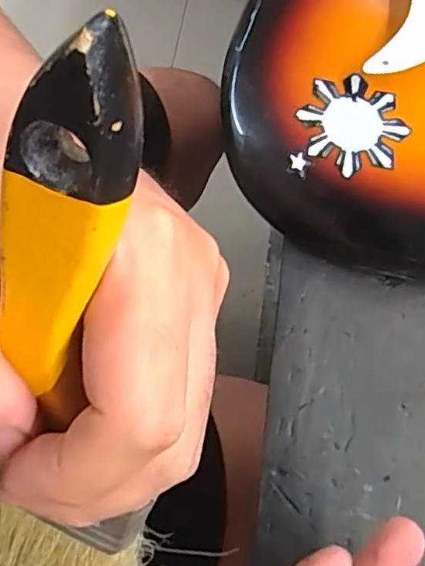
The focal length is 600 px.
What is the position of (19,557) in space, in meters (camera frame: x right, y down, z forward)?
(-0.069, 0.096, 0.234)

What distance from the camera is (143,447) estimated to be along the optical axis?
149 millimetres

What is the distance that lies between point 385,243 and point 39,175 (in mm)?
208

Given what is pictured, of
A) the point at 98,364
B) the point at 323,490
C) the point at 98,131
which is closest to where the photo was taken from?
the point at 98,131

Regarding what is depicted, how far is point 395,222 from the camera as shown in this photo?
0.941ft

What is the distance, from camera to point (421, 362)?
301 mm

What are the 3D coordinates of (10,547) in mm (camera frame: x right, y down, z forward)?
(-71, 92, 233)

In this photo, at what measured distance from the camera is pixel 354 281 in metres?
0.314

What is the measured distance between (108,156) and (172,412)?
0.066 metres

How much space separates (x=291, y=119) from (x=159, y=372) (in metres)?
0.188

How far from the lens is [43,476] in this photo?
0.159m

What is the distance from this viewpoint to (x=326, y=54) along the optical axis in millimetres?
301

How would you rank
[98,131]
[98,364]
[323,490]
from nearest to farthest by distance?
[98,131] → [98,364] → [323,490]

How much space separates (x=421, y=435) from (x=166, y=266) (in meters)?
0.192

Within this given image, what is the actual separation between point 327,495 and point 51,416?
0.155 metres

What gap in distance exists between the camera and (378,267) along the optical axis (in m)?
0.302

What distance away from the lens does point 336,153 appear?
29.0cm

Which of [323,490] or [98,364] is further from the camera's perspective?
[323,490]

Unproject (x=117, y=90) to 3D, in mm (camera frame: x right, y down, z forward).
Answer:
(-18, -36, 109)

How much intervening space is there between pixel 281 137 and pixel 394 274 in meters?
0.091

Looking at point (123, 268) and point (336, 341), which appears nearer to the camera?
point (123, 268)

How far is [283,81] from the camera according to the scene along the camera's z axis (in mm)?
298

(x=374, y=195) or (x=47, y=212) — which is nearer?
(x=47, y=212)
